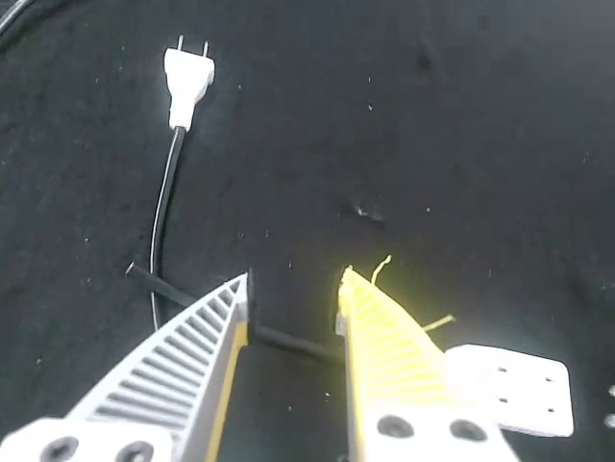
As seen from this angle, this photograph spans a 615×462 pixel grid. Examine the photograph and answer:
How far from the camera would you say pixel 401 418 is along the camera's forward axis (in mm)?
77

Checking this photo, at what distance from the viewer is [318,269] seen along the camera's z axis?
0.642 ft

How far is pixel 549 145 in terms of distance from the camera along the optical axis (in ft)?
0.871

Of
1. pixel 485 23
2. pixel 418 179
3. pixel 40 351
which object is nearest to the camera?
pixel 40 351

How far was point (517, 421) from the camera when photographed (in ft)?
0.553

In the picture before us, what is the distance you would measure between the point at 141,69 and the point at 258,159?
0.074 metres

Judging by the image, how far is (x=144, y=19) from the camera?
23.4 cm

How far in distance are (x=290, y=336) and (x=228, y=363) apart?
0.077 m

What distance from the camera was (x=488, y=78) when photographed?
279 mm

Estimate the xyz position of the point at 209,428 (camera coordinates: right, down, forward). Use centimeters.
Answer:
(-1.7, 4.0, 8.8)

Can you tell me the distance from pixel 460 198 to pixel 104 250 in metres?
0.175

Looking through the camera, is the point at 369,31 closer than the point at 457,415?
No

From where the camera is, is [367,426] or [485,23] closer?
[367,426]

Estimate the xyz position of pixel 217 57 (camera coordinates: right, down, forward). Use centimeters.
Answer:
(-4.2, -9.0, 23.4)

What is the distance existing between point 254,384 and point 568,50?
0.314 m

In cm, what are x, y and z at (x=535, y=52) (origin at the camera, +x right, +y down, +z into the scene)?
(16.4, -11.9, 30.2)

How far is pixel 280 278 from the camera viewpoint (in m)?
0.189

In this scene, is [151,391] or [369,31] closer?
[151,391]

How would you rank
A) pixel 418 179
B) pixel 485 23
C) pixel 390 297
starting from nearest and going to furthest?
1. pixel 390 297
2. pixel 418 179
3. pixel 485 23

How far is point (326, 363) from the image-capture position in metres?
0.179

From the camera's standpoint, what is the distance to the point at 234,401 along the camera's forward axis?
0.165 metres

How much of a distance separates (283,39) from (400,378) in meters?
0.214
